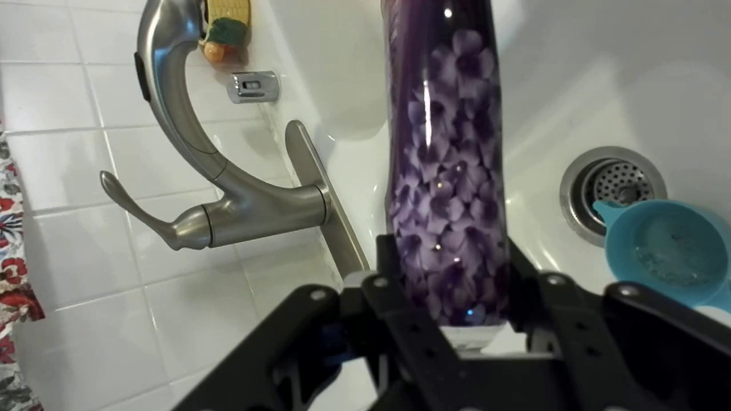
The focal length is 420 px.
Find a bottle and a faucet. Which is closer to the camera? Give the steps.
Bottle: at (448, 172), depth ≈ 13.5 cm
Faucet: at (262, 213), depth ≈ 47.9 cm
Depths: 13.5 < 47.9
Closer: bottle
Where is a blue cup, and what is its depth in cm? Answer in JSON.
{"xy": [665, 249], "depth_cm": 38.1}
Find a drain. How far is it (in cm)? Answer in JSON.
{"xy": [610, 185], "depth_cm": 42.8}
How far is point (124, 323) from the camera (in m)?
0.44
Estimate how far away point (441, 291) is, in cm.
13.2
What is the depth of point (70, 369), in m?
0.40
